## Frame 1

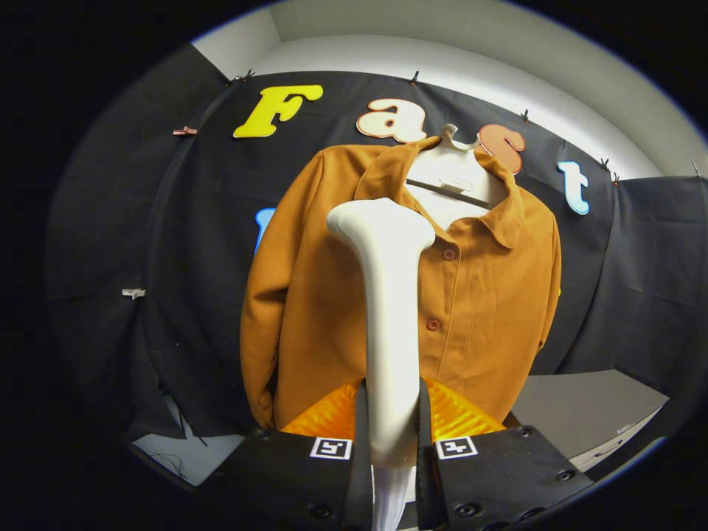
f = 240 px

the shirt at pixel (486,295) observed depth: 27 cm
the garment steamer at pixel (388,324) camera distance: 12 cm
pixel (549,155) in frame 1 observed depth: 63 cm
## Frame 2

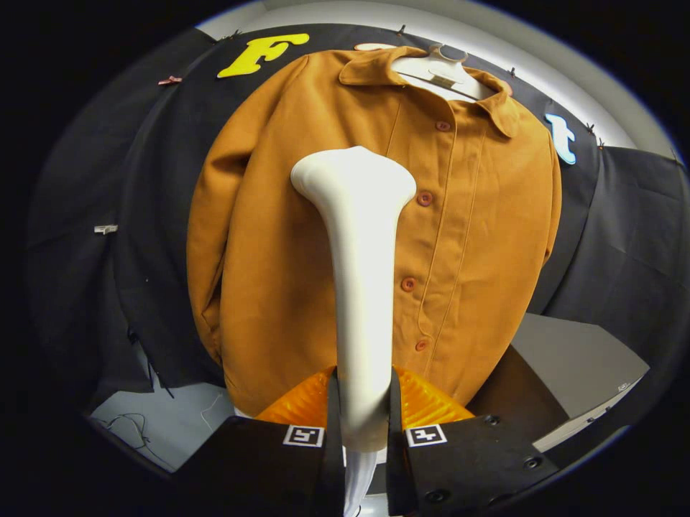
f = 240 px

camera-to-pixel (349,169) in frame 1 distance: 30 cm
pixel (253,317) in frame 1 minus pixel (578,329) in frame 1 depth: -37 cm
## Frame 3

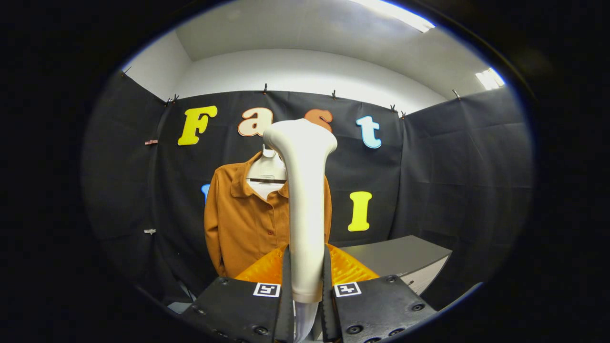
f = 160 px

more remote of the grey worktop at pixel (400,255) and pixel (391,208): pixel (391,208)
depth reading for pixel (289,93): 95 cm
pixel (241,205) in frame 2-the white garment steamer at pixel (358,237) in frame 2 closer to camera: the white garment steamer at pixel (358,237) in frame 2
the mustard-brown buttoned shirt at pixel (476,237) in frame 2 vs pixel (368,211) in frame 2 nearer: pixel (368,211) in frame 2
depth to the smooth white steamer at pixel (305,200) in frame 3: 12 cm
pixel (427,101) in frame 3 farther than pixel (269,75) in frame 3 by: 40 cm
